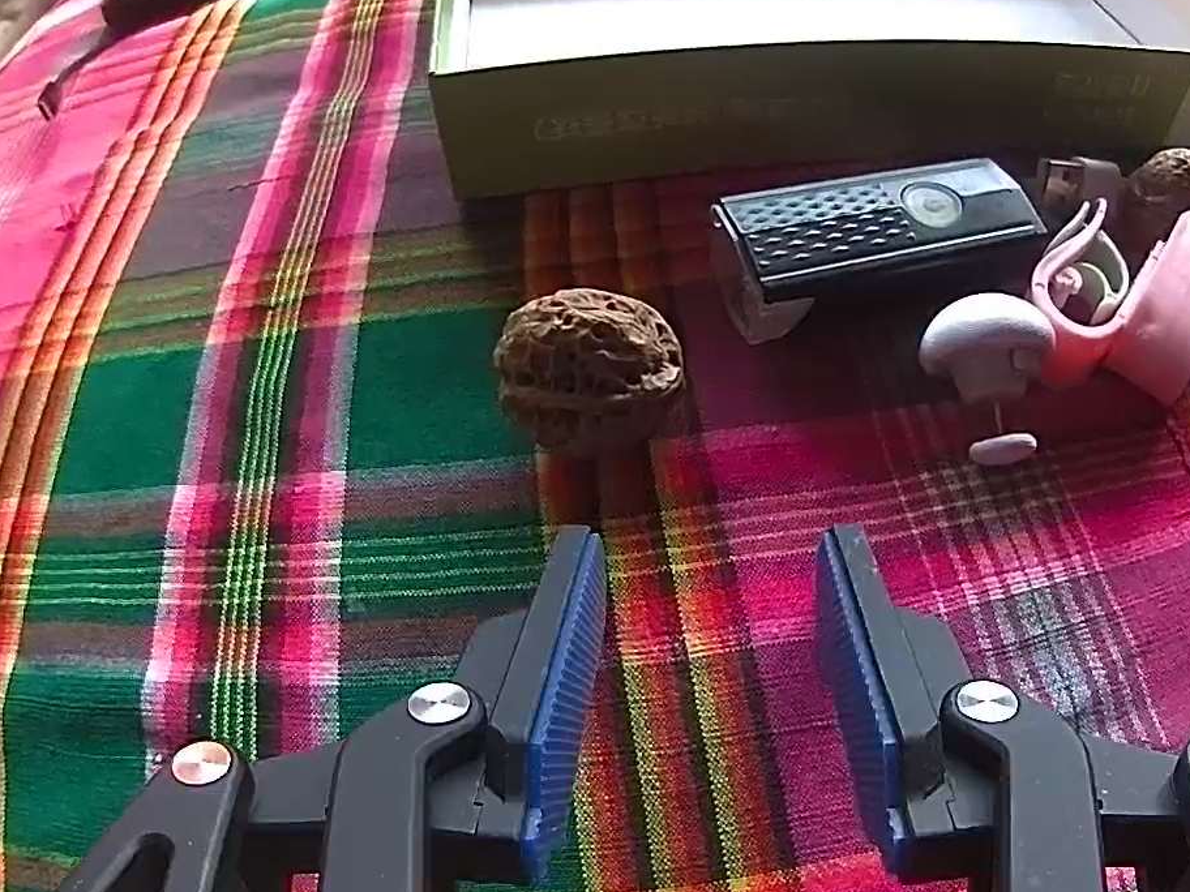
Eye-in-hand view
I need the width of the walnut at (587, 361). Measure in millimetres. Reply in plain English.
A gripper closing on the walnut at (587, 361) needs an opening of about 31 millimetres.
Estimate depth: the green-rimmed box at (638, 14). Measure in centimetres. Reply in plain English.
The z-distance from the camera to the green-rimmed box at (638, 14) is 24.1 centimetres.
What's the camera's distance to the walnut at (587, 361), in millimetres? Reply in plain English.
The walnut at (587, 361) is at a depth of 129 millimetres.
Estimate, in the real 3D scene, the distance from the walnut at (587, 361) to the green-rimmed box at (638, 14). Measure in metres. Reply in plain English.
The direct distance between the walnut at (587, 361) and the green-rimmed box at (638, 14) works out to 0.156 metres.
